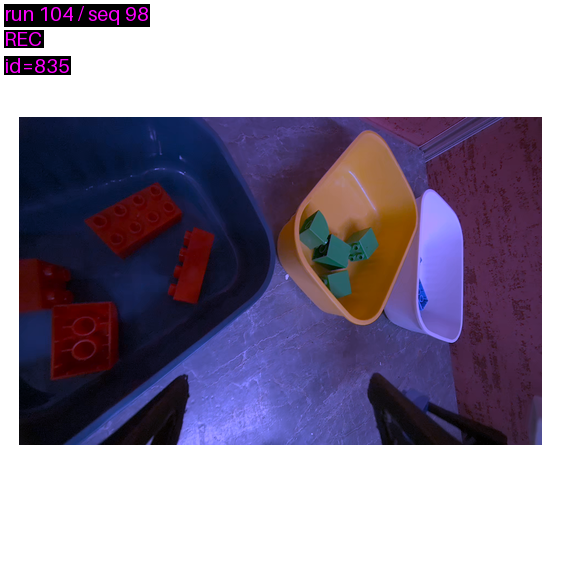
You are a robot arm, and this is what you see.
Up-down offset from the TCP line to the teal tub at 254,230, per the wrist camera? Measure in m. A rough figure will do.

up: 0.05

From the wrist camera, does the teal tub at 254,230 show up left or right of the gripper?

left

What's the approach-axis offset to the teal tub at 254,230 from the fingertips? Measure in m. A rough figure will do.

0.12

